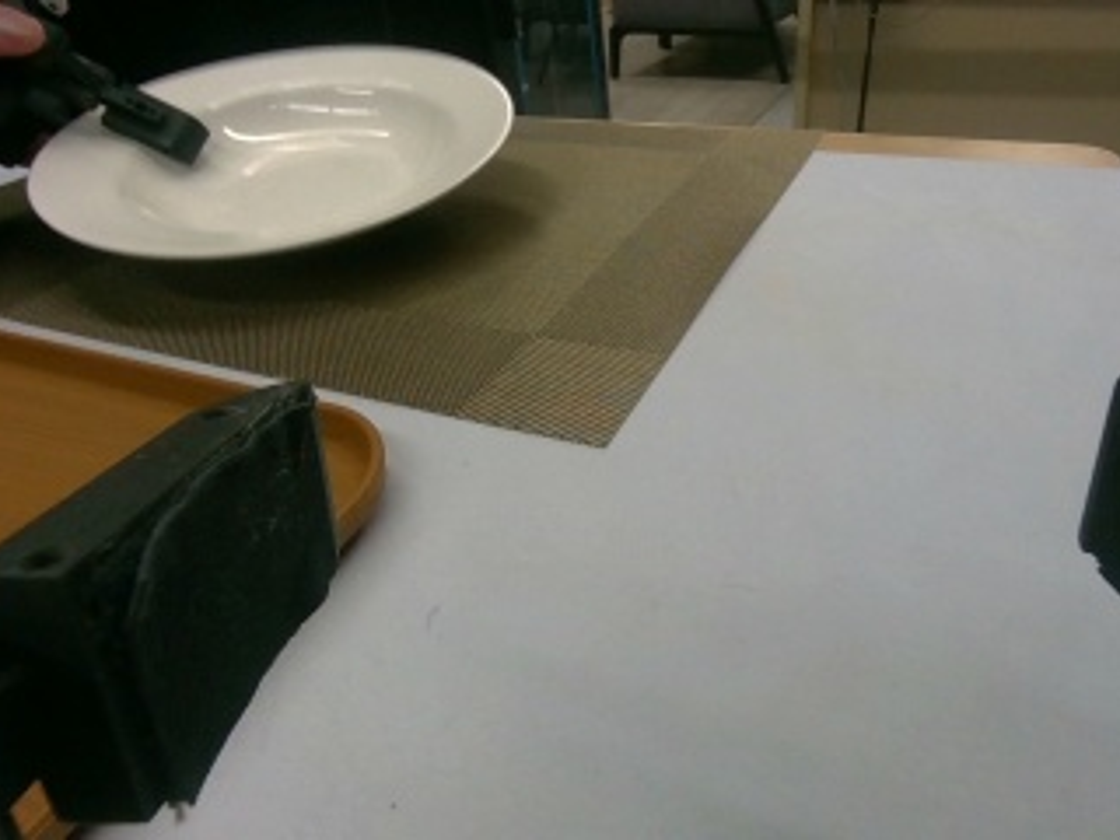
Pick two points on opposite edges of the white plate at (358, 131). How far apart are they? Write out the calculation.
True size ≈ 21.0 cm
Opposite edges: (34, 199), (508, 105)
Size in the image = √((508 − 34)² + (199 − 105)²) = 483 px
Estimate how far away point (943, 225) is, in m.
0.326
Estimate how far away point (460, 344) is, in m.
0.272
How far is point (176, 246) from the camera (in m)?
0.305
